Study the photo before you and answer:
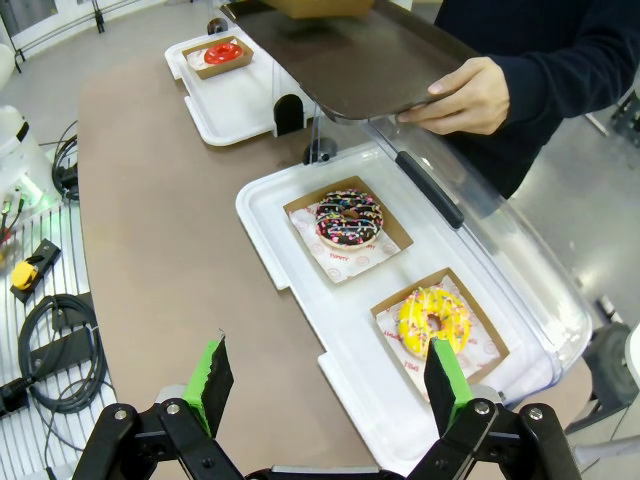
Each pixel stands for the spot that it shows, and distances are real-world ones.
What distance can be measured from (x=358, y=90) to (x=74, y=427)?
684mm

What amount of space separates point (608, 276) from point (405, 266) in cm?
183.7

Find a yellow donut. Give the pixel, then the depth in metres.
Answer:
[436,316], 0.429 metres

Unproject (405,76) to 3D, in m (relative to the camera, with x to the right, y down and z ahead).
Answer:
(0.103, -0.209, 0.398)

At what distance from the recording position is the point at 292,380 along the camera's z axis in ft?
1.356

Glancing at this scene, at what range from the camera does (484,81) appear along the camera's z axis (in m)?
0.327

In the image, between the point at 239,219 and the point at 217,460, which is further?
the point at 239,219

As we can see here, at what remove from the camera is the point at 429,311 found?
0.424 m

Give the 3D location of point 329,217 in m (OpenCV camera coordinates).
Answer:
(0.012, -0.041, 0.490)

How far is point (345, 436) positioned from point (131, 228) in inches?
17.01

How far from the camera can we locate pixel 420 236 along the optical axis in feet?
1.702

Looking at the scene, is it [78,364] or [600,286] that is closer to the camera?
[78,364]

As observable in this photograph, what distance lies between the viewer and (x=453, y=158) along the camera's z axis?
371 millimetres

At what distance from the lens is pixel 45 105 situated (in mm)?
2045

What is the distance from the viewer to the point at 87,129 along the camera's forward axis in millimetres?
646

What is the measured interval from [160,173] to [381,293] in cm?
41.9

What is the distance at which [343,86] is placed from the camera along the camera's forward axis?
1.246ft

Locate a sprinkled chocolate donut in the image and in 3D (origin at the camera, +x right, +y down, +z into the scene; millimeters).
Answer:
[347, 218], at (37, -40, 490)

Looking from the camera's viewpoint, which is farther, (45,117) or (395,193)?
(45,117)
